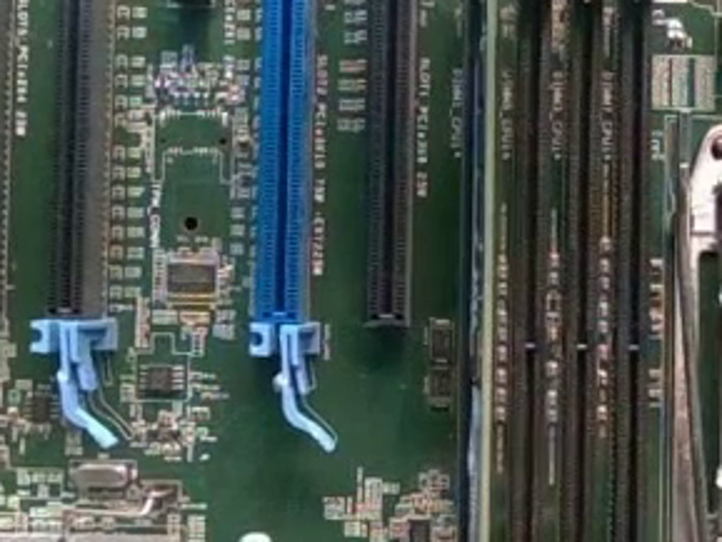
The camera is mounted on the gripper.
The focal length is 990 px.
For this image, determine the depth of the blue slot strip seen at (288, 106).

194 mm.

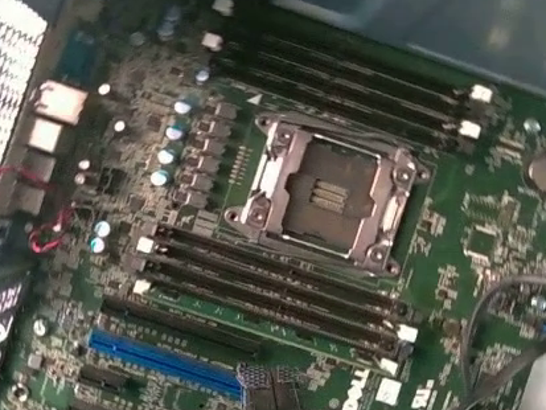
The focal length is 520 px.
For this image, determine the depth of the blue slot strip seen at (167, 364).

286 mm.

